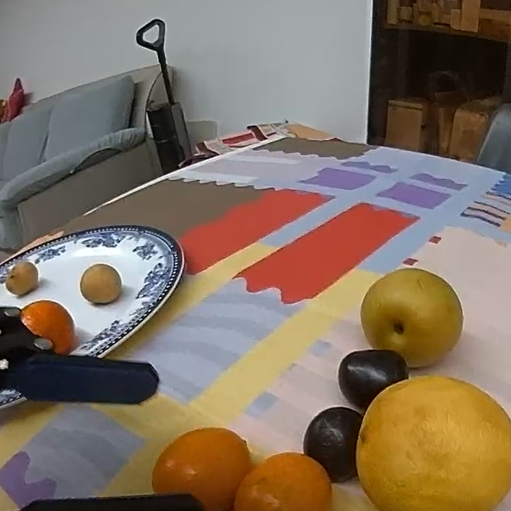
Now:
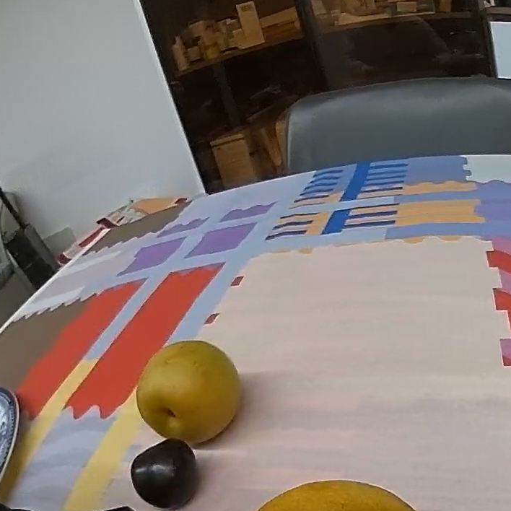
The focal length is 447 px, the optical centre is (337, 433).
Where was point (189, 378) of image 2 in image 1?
[434, 306]
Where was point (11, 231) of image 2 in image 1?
[159, 102]
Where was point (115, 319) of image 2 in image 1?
[299, 219]
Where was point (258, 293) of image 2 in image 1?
[455, 259]
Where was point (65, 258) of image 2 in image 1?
[207, 146]
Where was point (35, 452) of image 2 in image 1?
[192, 305]
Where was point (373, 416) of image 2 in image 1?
out of view
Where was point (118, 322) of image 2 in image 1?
[303, 223]
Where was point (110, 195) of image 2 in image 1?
[266, 107]
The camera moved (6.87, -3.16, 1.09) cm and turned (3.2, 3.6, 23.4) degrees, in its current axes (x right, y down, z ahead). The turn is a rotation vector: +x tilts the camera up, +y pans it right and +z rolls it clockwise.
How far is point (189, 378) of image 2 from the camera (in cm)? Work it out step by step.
Same point in image 1: (434, 306)
Lens distortion: too large to triangulate
Depth ≈ 17.6 cm
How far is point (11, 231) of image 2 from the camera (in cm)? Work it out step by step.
Same point in image 1: (159, 102)
Lens distortion: too large to triangulate
Depth ≈ 141.9 cm
